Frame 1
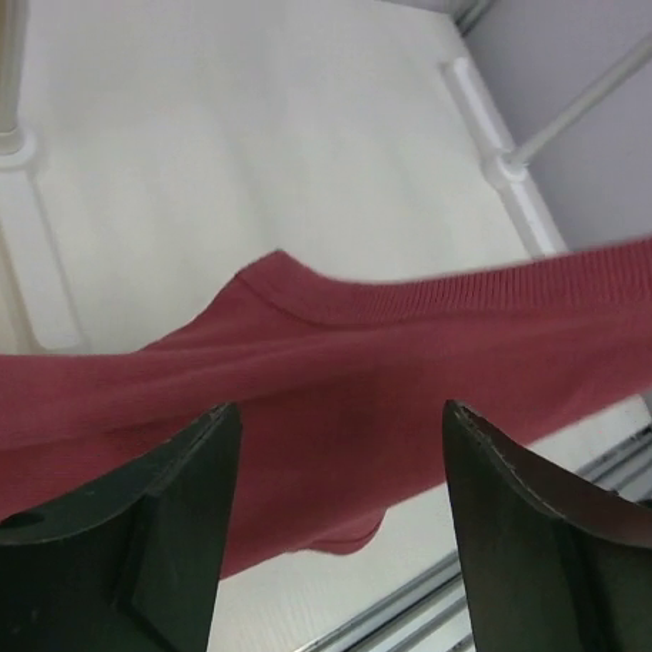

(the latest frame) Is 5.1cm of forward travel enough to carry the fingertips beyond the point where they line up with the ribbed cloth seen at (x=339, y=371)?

Yes.

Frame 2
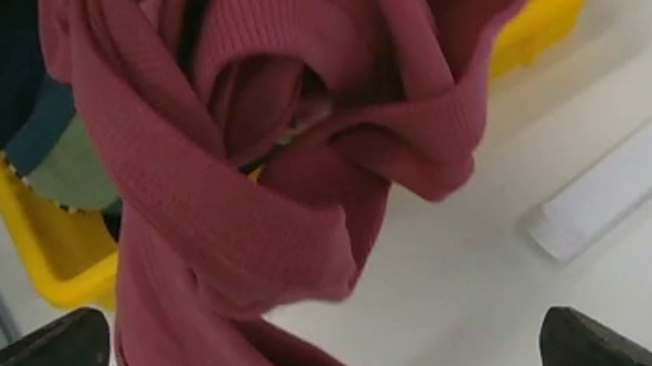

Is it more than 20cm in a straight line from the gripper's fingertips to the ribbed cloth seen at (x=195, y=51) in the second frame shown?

No.

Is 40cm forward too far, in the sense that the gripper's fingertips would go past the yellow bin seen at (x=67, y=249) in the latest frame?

Yes.

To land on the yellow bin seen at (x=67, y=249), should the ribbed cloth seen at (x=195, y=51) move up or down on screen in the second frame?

Down.

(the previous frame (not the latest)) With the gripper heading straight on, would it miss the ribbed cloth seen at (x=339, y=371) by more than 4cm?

No.

